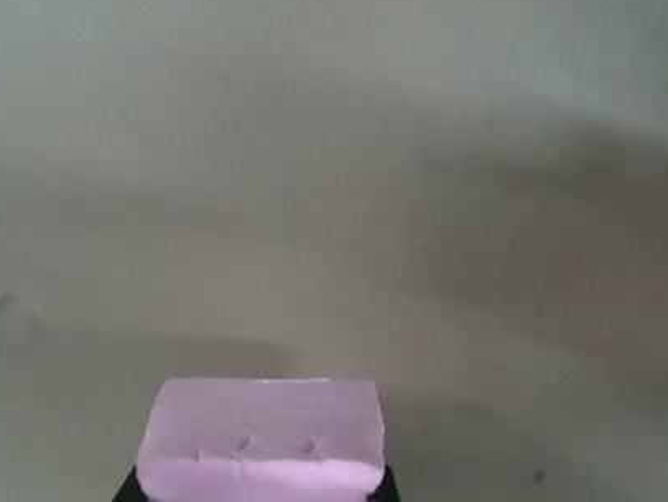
distance pixel (162, 27) and pixel (237, 209)
Use m. Answer in JSON.
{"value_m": 0.075}
Give an estimate of the distance between pixel (213, 81) and pixel (627, 486). Use m. Answer in JSON.
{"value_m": 0.237}
How far does pixel (237, 209) lie from the point of view of this shot in m? Answer in JSON.
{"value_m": 0.253}
Could you estimate how far pixel (162, 27) is from the camera in m? Answer in JSON.
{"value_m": 0.244}
